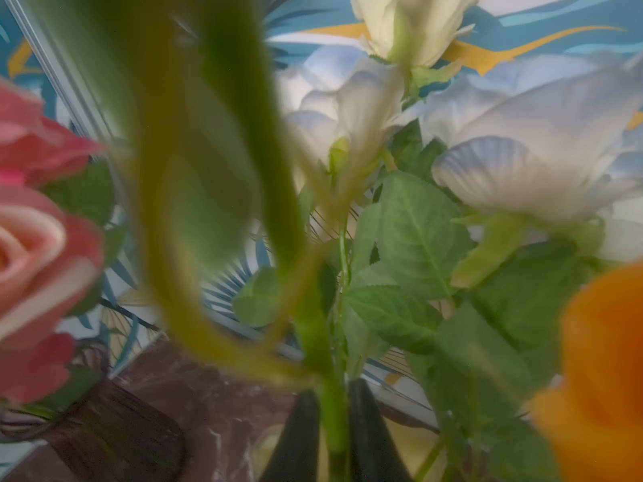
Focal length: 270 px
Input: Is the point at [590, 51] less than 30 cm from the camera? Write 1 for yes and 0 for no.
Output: 1
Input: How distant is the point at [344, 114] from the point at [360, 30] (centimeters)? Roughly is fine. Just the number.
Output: 15
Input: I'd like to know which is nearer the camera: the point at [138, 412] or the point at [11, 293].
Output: point at [11, 293]
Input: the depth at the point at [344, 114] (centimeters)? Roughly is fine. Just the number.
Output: 13
